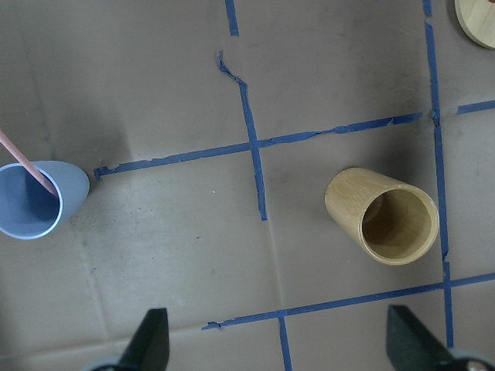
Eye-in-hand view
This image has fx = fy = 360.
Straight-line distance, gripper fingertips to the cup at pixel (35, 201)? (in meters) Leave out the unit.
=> 0.374
